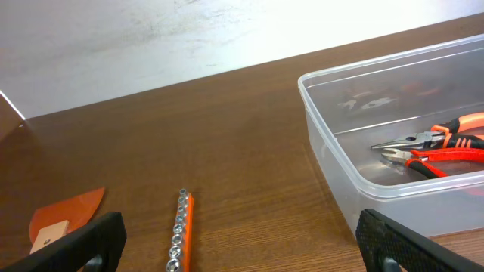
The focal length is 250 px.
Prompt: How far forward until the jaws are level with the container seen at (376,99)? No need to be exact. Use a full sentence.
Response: Along where the gripper points, the separation between its tips and the container seen at (376,99) is 24 cm.

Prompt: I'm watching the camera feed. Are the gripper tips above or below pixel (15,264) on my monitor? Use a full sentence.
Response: In the image, the gripper tips are above pixel (15,264).

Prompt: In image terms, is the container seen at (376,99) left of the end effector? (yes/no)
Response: No

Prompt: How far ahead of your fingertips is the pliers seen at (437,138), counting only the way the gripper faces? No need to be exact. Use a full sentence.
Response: The remaining forward travel before the fingers are even with the pliers seen at (437,138) is 19 cm.

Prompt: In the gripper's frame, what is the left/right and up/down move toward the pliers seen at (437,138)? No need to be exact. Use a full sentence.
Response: To line the gripper up with the pliers seen at (437,138) in its own frame, it should move 23 cm right and 6 cm down.

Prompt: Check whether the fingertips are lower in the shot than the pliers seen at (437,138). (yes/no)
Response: Yes.

